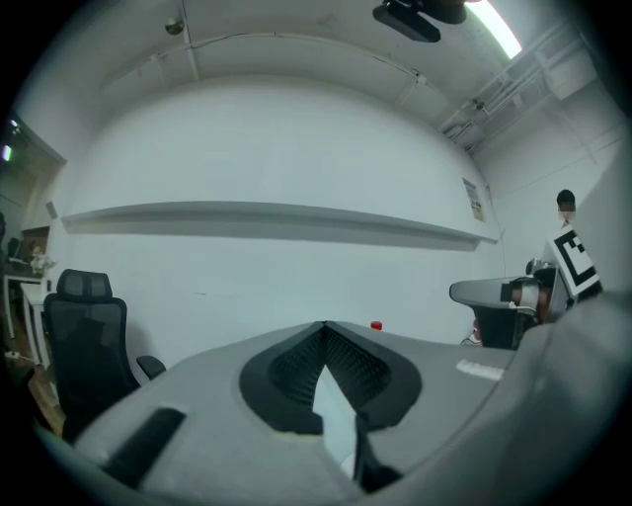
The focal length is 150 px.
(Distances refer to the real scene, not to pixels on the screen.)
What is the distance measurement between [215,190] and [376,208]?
3.066ft

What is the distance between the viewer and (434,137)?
1280 mm

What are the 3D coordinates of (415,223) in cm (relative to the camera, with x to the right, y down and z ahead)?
(71.7, -20.8, 97.8)

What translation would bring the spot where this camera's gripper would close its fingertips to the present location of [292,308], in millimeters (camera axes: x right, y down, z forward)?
(-152, 273, 707)

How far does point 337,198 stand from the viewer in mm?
818

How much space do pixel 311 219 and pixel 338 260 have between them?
305mm

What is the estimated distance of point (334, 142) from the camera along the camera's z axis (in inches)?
35.11

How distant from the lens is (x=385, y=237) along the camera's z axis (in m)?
1.023

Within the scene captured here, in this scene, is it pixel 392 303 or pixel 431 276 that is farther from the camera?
pixel 431 276

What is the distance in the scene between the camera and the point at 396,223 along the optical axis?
98.8 centimetres

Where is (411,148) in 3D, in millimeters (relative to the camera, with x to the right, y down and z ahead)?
(867, -961, 1089)

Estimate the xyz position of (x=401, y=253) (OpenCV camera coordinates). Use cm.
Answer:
(62.5, 1.2, 103.3)

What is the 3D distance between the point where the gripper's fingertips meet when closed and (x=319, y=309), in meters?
0.791

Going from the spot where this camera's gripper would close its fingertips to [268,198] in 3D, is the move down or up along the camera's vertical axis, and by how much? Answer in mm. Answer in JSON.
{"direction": "up", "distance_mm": 336}

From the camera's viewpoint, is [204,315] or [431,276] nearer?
[204,315]

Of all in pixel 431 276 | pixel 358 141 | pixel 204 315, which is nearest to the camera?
pixel 204 315

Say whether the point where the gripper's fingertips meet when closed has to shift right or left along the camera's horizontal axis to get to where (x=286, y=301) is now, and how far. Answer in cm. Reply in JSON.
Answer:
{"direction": "left", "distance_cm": 18.5}

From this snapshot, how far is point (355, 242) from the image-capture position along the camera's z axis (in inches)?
37.97

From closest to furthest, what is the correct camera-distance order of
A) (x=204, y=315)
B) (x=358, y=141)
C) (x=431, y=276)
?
(x=204, y=315), (x=358, y=141), (x=431, y=276)

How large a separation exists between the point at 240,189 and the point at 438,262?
1.603m

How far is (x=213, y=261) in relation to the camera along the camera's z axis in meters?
0.765

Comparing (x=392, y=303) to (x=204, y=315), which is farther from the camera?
(x=392, y=303)

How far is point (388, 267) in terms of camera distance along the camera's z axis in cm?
99.0

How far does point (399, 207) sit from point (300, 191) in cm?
65.8

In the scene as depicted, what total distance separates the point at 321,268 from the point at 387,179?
0.770 meters

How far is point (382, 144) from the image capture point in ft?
3.276

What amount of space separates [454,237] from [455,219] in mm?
273
